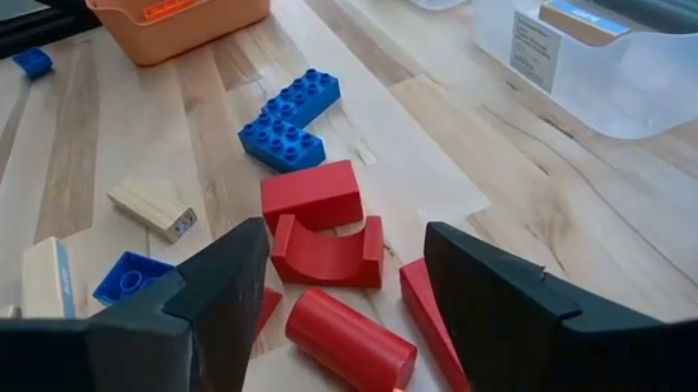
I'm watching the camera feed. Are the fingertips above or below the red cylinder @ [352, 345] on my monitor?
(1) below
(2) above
2
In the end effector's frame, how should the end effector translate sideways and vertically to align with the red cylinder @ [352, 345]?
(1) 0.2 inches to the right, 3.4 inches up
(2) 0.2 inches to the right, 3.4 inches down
2
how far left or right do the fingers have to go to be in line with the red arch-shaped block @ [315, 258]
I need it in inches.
0.4 inches to the left
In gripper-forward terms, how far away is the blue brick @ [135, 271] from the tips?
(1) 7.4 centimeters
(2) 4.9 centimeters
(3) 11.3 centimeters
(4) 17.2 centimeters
3
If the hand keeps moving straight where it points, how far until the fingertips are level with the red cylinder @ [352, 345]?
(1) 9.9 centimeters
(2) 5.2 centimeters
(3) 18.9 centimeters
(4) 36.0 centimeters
2
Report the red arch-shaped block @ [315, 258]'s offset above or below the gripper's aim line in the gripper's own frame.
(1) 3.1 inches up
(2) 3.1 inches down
2
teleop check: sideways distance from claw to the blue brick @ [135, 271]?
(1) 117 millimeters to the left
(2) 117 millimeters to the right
1
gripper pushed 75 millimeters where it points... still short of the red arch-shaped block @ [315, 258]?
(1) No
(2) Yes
2
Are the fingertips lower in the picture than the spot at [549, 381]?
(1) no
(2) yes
1
